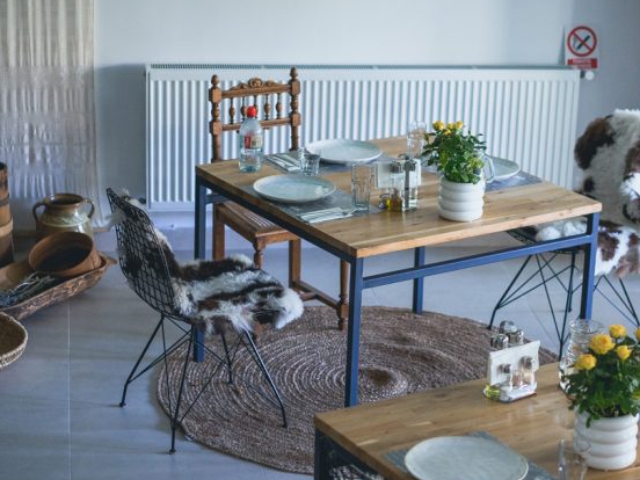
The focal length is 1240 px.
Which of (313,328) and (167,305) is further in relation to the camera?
(313,328)

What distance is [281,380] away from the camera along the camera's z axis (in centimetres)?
463

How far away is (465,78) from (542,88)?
397mm

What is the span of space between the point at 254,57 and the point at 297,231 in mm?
2149

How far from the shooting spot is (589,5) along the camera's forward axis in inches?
238

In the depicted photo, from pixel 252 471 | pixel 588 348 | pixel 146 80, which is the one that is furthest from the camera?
pixel 146 80

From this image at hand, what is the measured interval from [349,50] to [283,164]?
1.60 metres

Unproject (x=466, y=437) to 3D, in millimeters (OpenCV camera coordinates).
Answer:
(313, 423, 2632)

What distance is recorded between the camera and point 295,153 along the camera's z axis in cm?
466

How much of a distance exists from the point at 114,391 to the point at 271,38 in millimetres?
2109

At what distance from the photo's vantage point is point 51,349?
16.1 feet

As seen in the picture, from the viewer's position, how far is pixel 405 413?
2.80 m

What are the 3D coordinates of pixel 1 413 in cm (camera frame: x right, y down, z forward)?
(-109, 60, 436)

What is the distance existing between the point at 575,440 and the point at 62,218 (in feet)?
11.7

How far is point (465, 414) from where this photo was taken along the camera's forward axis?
2793mm

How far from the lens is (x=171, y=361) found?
477 centimetres

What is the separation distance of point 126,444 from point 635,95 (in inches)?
131

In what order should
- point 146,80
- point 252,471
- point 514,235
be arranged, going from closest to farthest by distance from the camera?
1. point 252,471
2. point 514,235
3. point 146,80

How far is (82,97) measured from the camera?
5798 millimetres

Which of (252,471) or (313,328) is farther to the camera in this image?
(313,328)

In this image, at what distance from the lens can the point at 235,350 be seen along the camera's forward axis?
483 cm

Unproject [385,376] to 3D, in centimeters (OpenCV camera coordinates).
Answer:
(25, 51, 465)

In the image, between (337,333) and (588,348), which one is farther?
(337,333)
